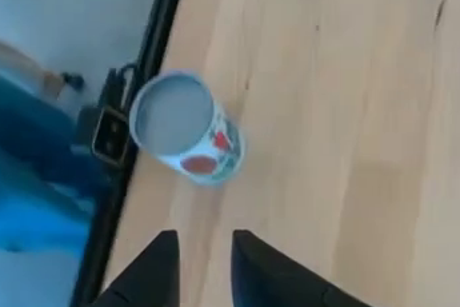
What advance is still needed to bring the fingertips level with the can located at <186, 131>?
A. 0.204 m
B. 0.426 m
A.
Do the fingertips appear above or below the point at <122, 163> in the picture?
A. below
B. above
A.
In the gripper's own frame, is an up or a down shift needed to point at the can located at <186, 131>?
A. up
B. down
B.
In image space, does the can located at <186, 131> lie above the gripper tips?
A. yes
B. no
A.
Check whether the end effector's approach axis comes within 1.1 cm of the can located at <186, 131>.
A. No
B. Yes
A.
